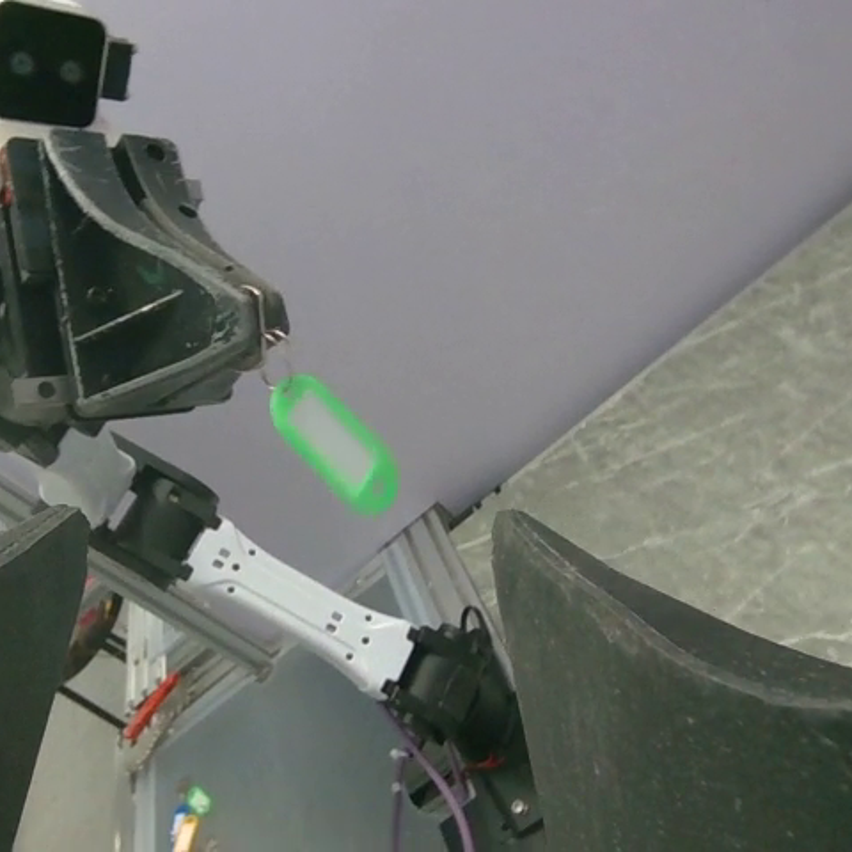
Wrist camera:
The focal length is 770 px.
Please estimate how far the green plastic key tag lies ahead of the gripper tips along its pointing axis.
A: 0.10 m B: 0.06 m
B
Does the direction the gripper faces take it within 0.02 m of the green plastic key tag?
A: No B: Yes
A
